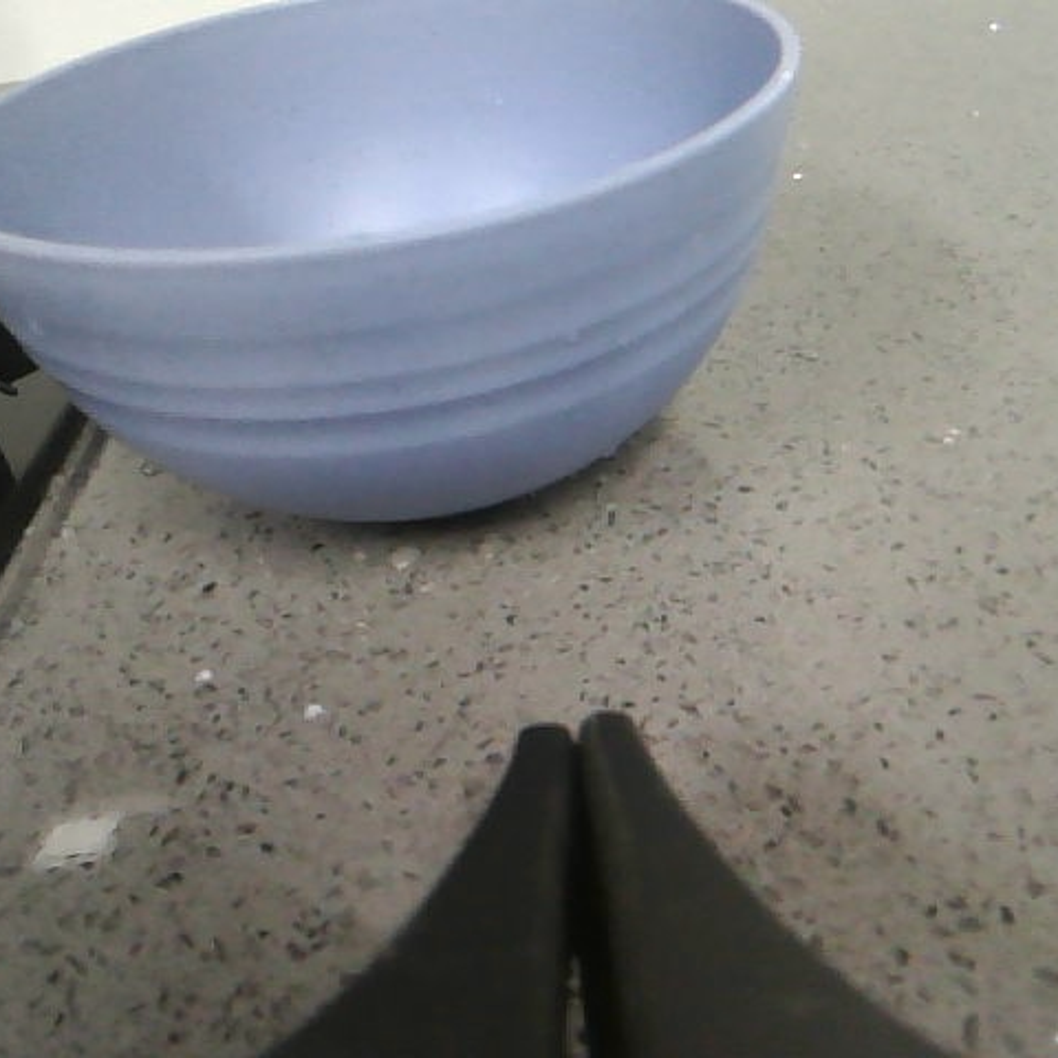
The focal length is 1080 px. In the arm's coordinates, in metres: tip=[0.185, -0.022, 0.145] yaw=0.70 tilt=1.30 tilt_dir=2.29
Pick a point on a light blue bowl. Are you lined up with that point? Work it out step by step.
Light blue bowl: at (364, 258)
Going straight down, the gripper lands at: (617, 962)
Offset right in the picture ≈ -0.021 m
Offset up in the picture ≈ 0.050 m
Picture right, in the arm's axes = (cos(yaw), sin(yaw)) = (cos(0.70), sin(0.70)) = (0.765, 0.644)
Picture up, in the arm's axes = (-sin(yaw), cos(yaw)) = (-0.644, 0.765)
Move = offset right * picture right + offset up * picture up = -0.021 * (0.765, 0.644) + 0.050 * (-0.644, 0.765) = (-0.048, 0.025) m
New position = tip + move = (0.185, -0.022) + (-0.048, 0.025) = (0.137, 0.003) m
Distance to move = sqrt((-0.048)^2 + 0.025^2) = 0.054 m
Lined up (within 0.02 m)? 0.054 >= 0.02, so no
